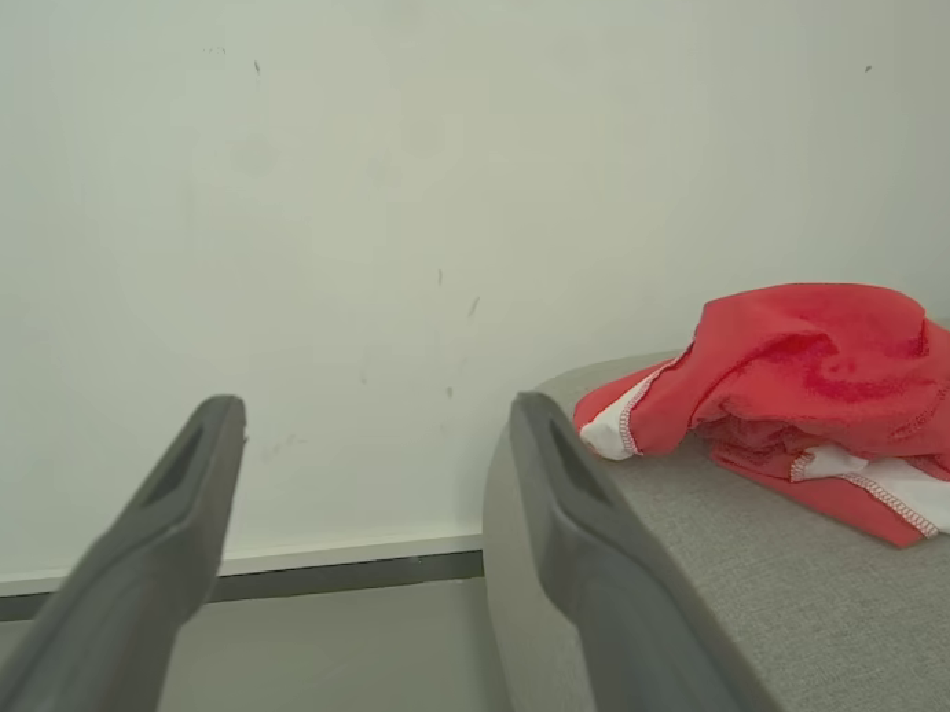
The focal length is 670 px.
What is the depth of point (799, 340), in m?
0.338
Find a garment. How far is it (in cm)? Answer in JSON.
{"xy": [825, 388], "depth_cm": 32.6}
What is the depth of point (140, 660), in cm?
7.6
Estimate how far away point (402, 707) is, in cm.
67.1
